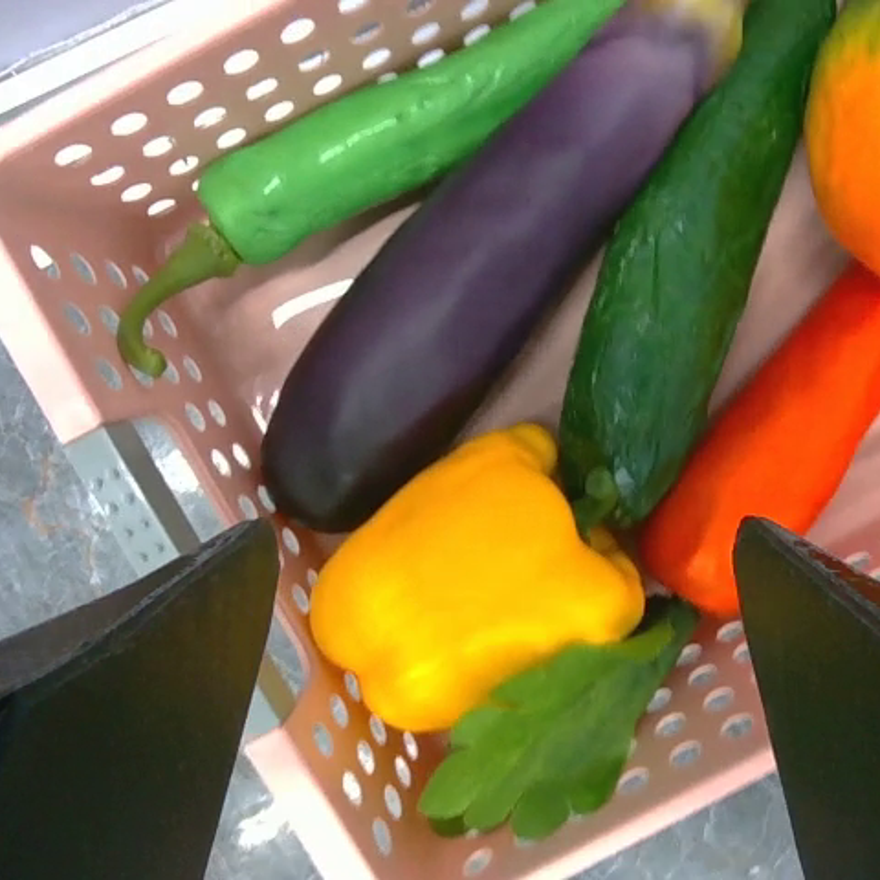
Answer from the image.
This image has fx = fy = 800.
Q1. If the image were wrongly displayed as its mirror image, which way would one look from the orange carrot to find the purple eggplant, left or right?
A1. right

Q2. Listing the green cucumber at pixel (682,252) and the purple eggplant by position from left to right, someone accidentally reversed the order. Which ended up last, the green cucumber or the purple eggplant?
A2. the purple eggplant

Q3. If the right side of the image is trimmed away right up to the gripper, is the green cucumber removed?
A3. yes

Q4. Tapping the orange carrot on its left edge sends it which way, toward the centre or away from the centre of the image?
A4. away from the centre

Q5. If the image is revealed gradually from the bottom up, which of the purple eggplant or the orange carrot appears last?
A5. the purple eggplant

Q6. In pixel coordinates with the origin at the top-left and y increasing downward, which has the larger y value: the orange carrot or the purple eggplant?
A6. the orange carrot

